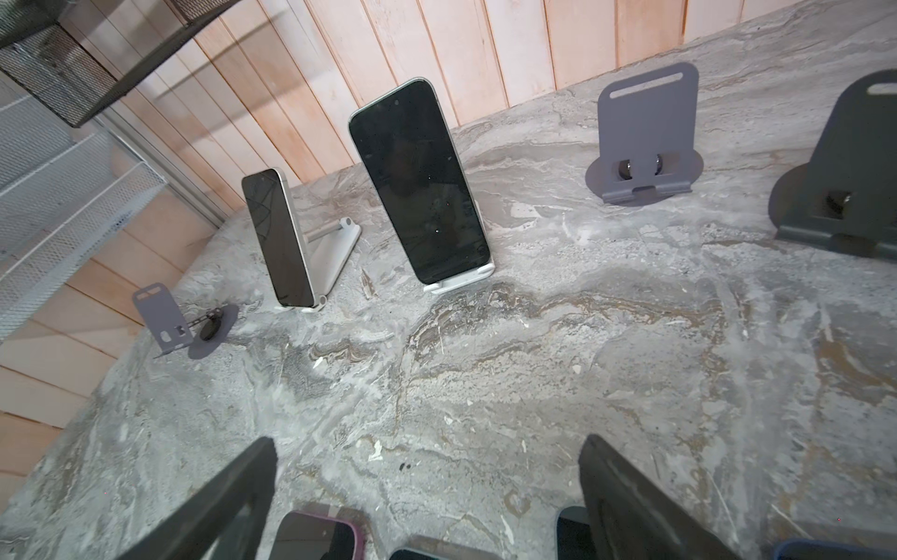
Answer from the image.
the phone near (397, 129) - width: 69 millimeters
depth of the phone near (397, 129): 235 millimeters
